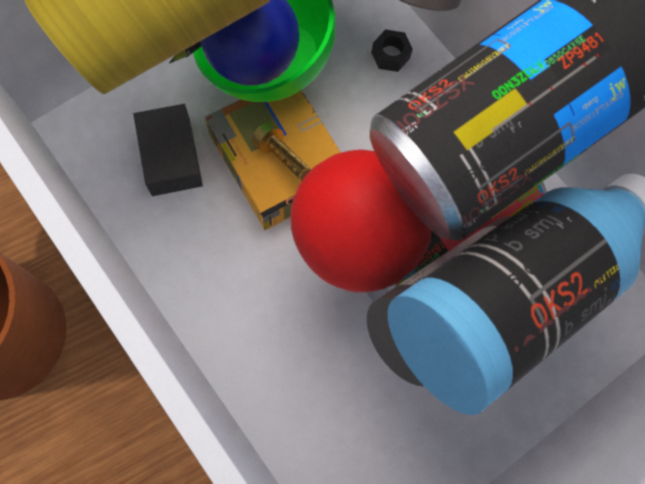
Operator: Depth to the ball near column 255, row 45, please. [m] Digits only.
Robot: 0.384
Operator: please estimate depth for the spot at column 447, row 32
[m] Digits only.
Robot: 0.521
Operator: Which is at a greater distance from the camera, the bottle near column 523, row 290 or the nut near column 394, row 41?
Robot: nut
Operator: What's the range from the camera to the spot at column 297, row 447 (m)? Digits only.
Robot: 0.450
Operator: Of the two, the spot at column 437, row 242 and the spot at column 203, row 190, which is closest to the camera?
Robot: spot at column 437, row 242
Operator: Distance from camera to the block near column 167, row 150: does it exceed 1 m? Answer yes or no.
Robot: No
Operator: For this image, determine the depth of the spot at column 350, row 130. [m] Digits only.
Robot: 0.514
Operator: Range to the spot at column 106, row 133 (m)? Digits only.
Robot: 0.506
